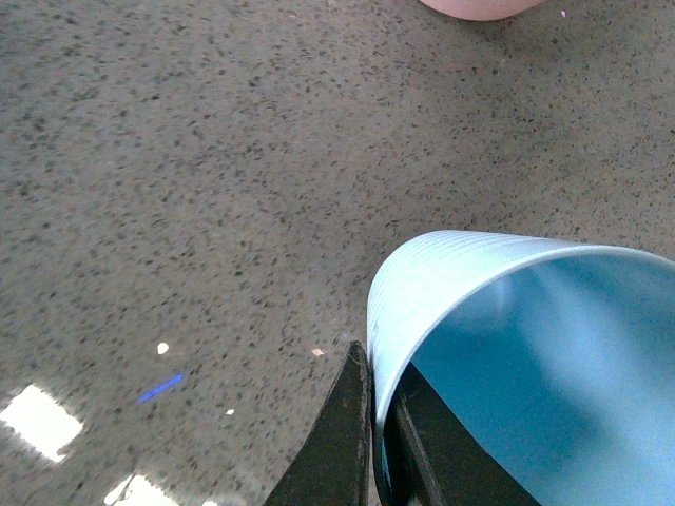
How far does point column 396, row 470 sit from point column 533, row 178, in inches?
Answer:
6.4 in.
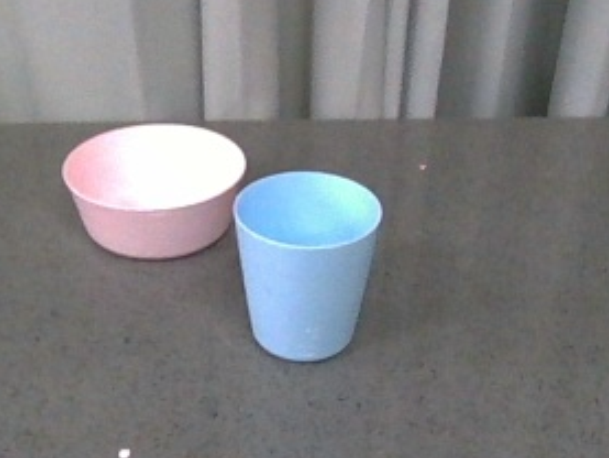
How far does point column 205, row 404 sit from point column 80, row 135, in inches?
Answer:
13.8 in.
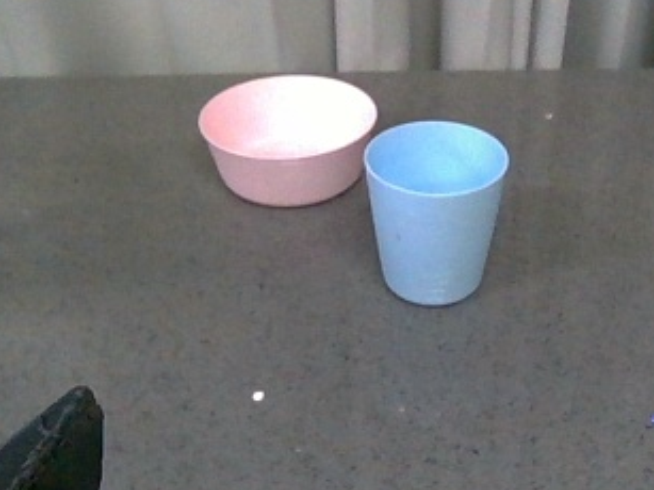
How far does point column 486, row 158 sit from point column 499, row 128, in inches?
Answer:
7.5 in.
